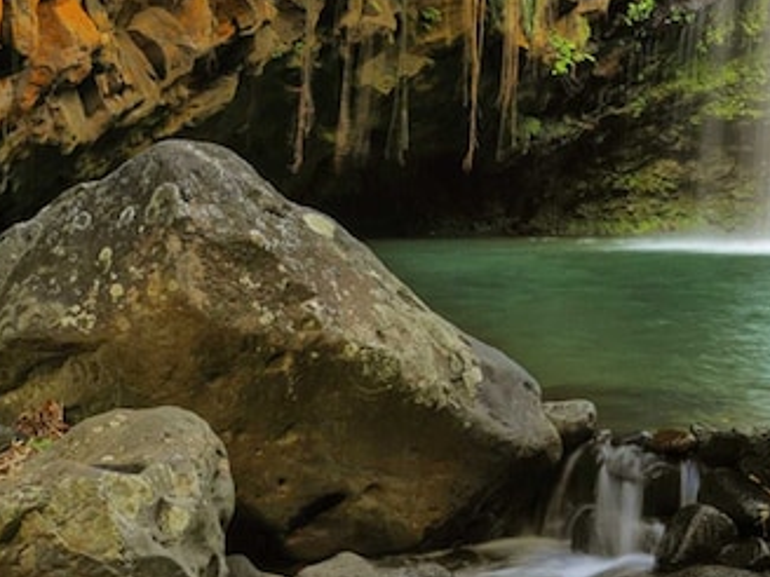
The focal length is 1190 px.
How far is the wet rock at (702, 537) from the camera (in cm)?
422.3
